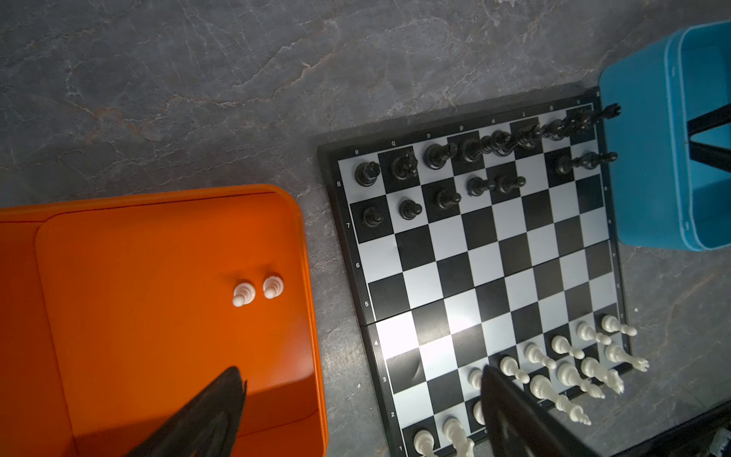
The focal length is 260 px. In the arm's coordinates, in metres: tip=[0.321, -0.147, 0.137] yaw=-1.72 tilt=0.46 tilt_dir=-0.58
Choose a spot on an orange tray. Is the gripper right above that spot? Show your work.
Orange tray: at (138, 296)
Spot straight below the gripper: (329, 287)
Offset right in the image ≈ -0.142 m
Offset up in the image ≈ 0.003 m
Image right, in the arm's axes = (cos(yaw), sin(yaw)) = (cos(-1.72), sin(-1.72)) = (-0.149, -0.989)
Image up, in the arm's axes = (-sin(yaw), cos(yaw)) = (0.989, -0.149)
Move = offset right × image right + offset up × image up = -0.142 × (-0.149, -0.989) + 0.003 × (0.989, -0.149) = (0.024, 0.140) m
New position = tip + move = (0.321, -0.147) + (0.024, 0.140) = (0.345, -0.007) m
Length of the move = √(0.024² + 0.140²) = 0.142 m
Lined up (within 0.02 m)? 0.142 ≥ 0.02, so no
